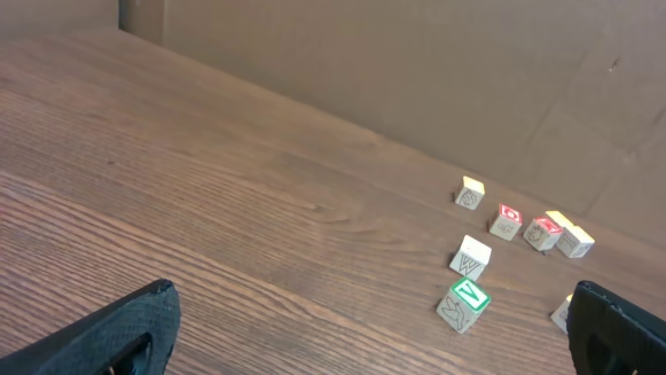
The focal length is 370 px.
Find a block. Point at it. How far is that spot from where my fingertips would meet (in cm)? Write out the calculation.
Where the fingertips would meet: at (364, 301), depth: about 9.5 cm
Block: at (464, 302), depth: about 31.1 cm
Forward = object depth - fingertip depth = 31.1 - 9.5 = 21.6 cm
Right of the fingertips: about 8.2 cm
Down from the fingertips: about 7.8 cm
Total distance = sqrt(forward^2 + right^2 + down^2) = sqrt(21.6^2 + 8.2^2 + 7.8^2) = 24.4 cm
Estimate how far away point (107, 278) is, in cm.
25.6
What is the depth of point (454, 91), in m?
0.58
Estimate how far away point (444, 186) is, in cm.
54.8
